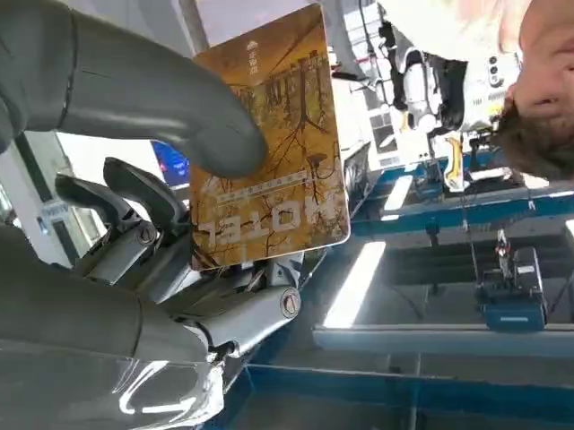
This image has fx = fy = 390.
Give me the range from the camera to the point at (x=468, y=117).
1.82 m
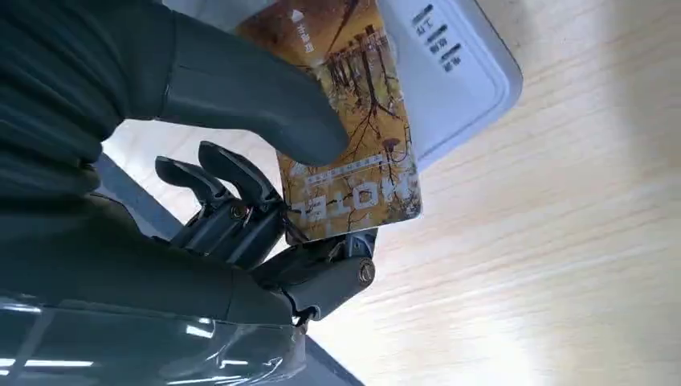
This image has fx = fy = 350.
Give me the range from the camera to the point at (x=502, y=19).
0.13 m
